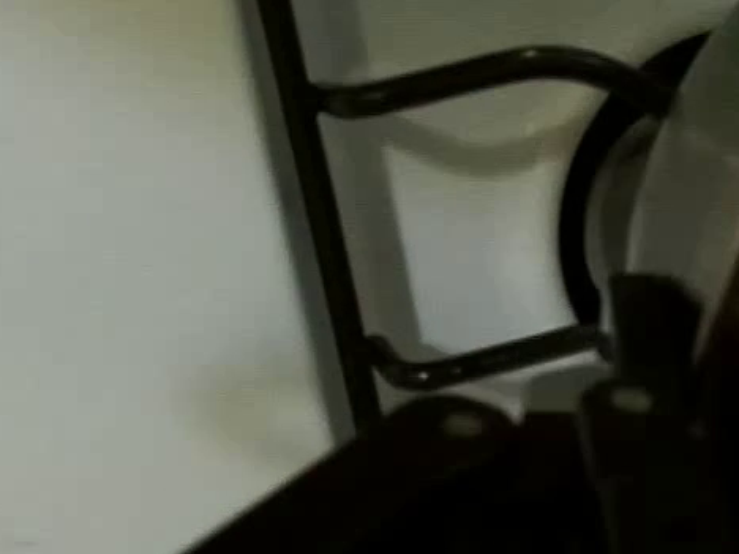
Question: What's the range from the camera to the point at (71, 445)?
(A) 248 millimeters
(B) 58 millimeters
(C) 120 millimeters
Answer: (A) 248 millimeters

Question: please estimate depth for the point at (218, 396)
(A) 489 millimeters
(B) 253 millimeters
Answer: (B) 253 millimeters

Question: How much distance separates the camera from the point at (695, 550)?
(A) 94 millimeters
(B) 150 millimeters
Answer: (A) 94 millimeters

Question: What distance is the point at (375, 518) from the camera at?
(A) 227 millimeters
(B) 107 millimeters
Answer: (B) 107 millimeters

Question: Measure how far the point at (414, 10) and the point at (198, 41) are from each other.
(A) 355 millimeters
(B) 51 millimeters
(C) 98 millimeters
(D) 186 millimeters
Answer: (B) 51 millimeters

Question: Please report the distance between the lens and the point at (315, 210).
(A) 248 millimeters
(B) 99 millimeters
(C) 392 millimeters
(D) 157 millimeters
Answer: (A) 248 millimeters

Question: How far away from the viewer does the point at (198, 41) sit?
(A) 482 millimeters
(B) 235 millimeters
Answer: (B) 235 millimeters

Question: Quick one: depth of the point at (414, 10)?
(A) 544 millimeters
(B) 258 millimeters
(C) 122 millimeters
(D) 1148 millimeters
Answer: (B) 258 millimeters

